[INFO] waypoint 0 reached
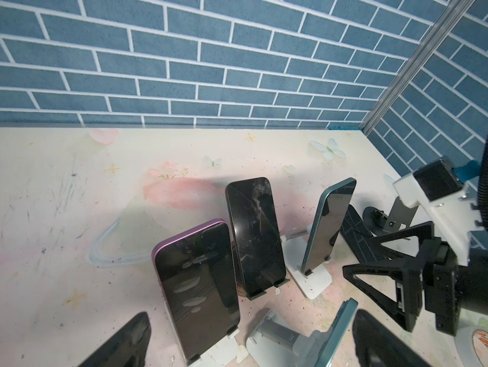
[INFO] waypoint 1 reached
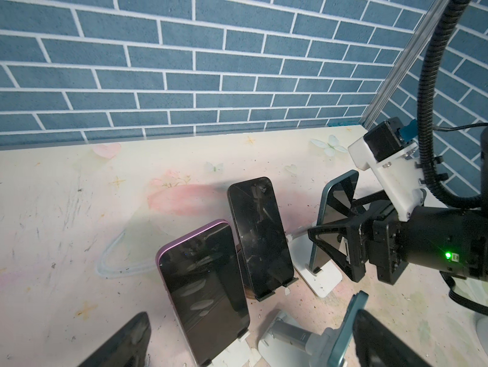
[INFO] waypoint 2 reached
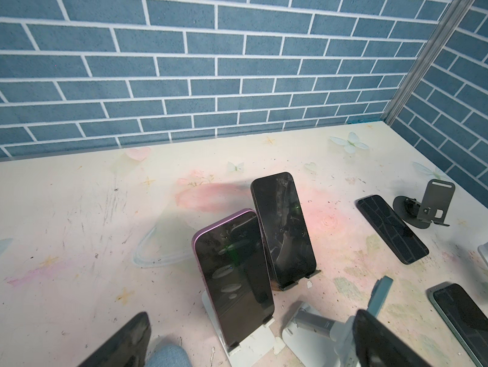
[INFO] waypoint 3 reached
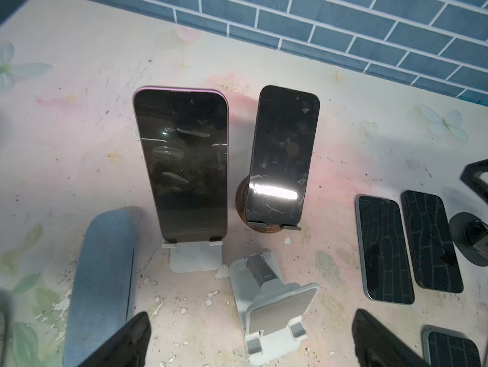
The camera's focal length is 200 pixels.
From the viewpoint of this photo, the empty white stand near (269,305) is 16cm away.
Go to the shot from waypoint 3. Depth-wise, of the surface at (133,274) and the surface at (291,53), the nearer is the surface at (133,274).
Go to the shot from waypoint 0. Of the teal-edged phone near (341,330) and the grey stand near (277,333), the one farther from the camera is the grey stand.
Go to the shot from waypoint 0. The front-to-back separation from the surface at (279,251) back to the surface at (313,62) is 25cm.
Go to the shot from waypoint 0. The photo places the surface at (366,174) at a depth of 60cm.
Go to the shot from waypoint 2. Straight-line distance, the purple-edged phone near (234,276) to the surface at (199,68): 43cm.
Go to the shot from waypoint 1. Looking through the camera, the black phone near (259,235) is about 28cm away.
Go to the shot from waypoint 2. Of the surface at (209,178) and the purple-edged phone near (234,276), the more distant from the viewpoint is the surface at (209,178).
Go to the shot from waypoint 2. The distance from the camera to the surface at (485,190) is 54cm.
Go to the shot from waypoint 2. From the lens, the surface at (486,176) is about 54cm away.
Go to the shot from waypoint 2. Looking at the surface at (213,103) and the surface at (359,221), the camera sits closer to the surface at (359,221).
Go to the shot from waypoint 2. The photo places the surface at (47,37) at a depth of 38cm.
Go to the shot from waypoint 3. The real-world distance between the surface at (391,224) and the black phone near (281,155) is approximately 22cm.
